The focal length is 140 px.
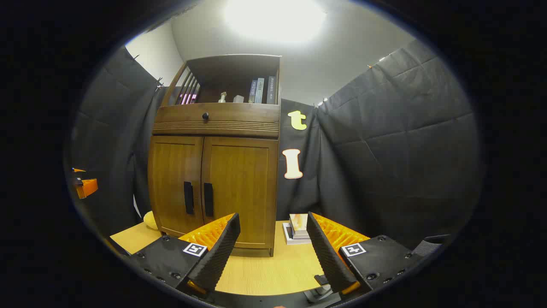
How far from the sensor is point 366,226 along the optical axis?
2.062 feet

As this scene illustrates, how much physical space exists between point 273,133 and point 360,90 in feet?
2.815

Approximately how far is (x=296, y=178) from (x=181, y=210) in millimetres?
977

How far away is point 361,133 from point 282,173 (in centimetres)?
74.2

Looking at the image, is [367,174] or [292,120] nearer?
[367,174]

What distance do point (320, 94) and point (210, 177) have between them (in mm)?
1735

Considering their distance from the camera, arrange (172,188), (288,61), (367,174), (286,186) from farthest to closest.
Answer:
1. (288,61)
2. (286,186)
3. (367,174)
4. (172,188)

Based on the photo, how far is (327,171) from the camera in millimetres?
1107

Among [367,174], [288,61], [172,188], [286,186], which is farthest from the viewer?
[288,61]

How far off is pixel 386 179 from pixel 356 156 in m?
0.305

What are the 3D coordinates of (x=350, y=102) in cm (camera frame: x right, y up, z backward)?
(61.1, 49.8, -91.0)

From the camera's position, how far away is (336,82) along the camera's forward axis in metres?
1.383

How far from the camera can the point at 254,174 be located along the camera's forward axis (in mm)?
469

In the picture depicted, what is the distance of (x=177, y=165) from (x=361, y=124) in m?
1.071

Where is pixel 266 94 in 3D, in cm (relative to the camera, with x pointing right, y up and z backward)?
(-4.2, 38.0, -66.6)

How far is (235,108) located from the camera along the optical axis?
486mm

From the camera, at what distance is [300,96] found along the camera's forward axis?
1.604 metres

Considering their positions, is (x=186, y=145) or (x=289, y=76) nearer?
(x=186, y=145)

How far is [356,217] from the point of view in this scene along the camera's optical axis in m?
0.735

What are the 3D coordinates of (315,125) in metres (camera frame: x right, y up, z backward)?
(0.445, 0.389, -1.409)

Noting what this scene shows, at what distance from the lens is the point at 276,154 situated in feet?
1.591

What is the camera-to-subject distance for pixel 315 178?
121.8 cm

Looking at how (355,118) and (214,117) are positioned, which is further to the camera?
(355,118)
